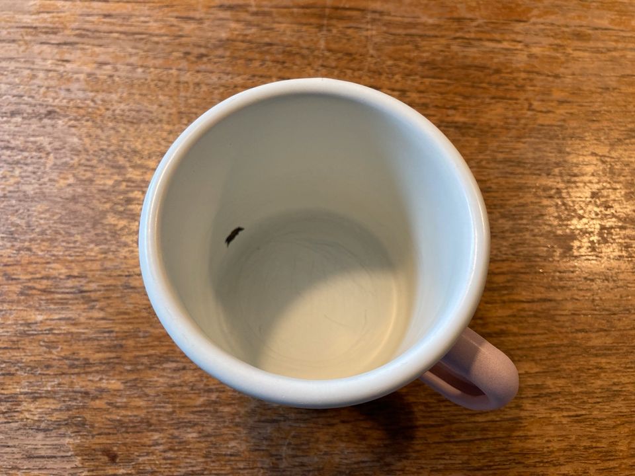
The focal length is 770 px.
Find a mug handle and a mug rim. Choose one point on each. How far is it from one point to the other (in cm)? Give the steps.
Mug handle: pixel (474, 374), depth ≈ 19.5 cm
Mug rim: pixel (279, 382), depth ≈ 17.9 cm
Difference in the image plane ≈ 4.8 cm
Depth difference = 19.5 − 17.9 = 1.6 cm
Total distance = √(difference in the image plane² + depth difference²) = √(4.8² + 1.6²) = 5.1 cm
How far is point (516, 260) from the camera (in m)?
0.255
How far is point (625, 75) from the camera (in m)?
0.284
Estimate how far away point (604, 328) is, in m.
0.248
